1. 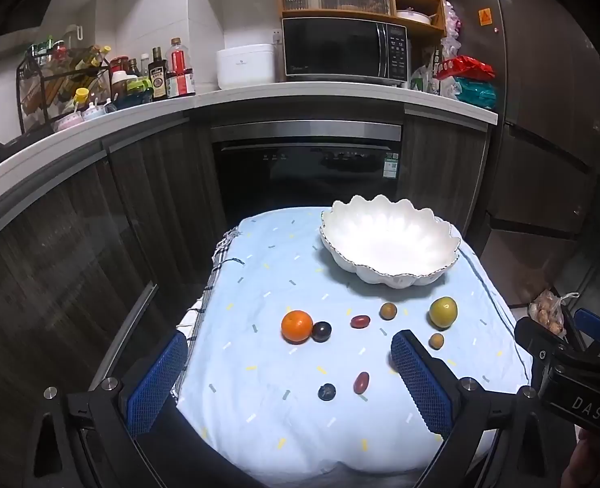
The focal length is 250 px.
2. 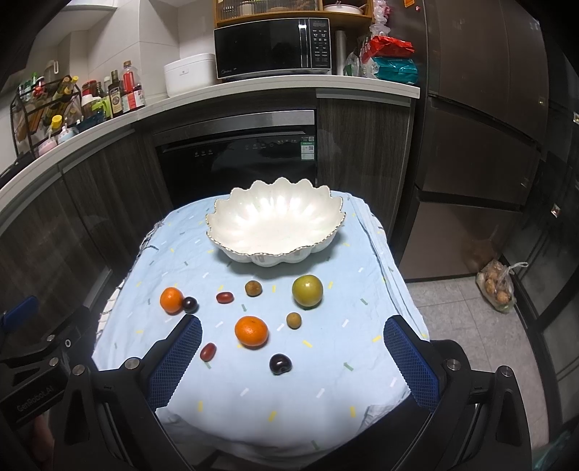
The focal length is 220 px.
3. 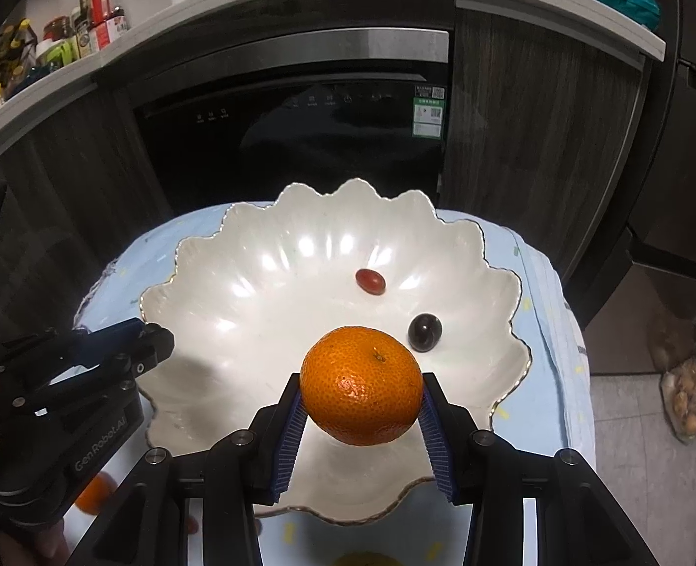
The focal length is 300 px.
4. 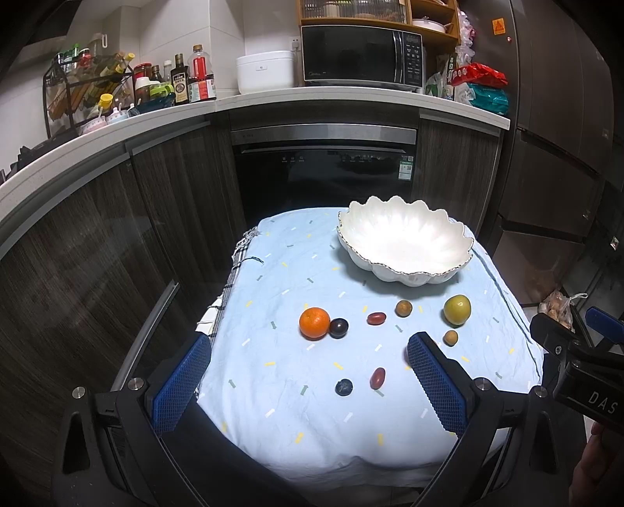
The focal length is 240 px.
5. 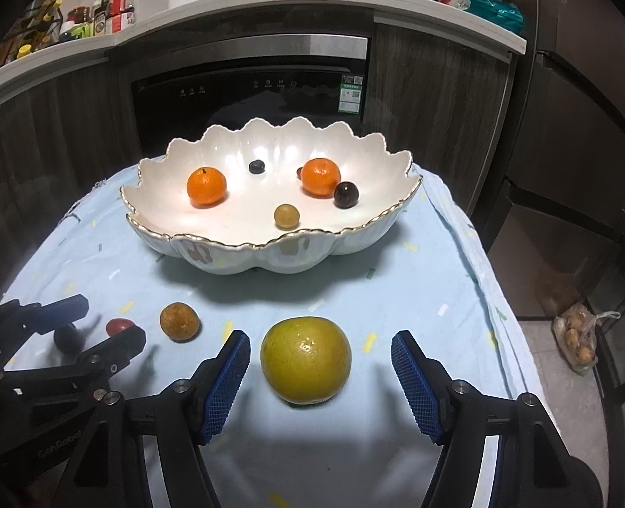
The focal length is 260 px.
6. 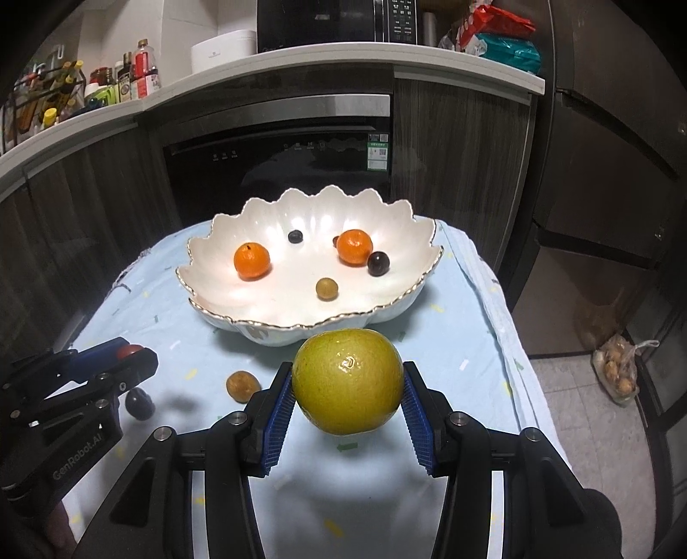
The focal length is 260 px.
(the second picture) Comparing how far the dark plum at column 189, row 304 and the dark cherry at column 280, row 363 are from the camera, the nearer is the dark cherry.
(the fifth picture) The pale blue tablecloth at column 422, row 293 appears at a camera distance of 19 cm.
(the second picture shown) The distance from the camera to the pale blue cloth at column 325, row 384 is 24 cm.
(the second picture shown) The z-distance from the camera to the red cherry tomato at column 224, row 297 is 35 cm.
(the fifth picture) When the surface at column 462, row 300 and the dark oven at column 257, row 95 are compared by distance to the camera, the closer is the surface at column 462, row 300.
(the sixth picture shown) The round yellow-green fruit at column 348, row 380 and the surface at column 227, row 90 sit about 64 cm from each other.
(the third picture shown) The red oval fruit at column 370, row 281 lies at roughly 26 cm from the camera.
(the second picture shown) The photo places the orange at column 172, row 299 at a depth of 32 cm.
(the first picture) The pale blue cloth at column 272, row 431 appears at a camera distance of 22 cm.
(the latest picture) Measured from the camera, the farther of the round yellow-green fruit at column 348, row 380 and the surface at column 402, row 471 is the surface at column 402, row 471.
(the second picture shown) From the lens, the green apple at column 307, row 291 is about 32 cm away.
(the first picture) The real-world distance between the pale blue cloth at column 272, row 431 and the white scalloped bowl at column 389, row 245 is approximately 42 cm.
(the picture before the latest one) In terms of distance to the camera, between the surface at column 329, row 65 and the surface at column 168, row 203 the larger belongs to the surface at column 329, row 65.
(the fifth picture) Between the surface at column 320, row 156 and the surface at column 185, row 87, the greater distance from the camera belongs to the surface at column 185, row 87.
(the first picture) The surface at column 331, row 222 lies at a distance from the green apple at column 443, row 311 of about 28 cm.
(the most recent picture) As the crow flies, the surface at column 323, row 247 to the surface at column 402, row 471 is 29 cm.
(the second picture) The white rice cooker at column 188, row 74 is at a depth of 65 cm.
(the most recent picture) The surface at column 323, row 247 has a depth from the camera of 36 cm.
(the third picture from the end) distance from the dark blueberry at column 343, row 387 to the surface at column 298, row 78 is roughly 103 cm
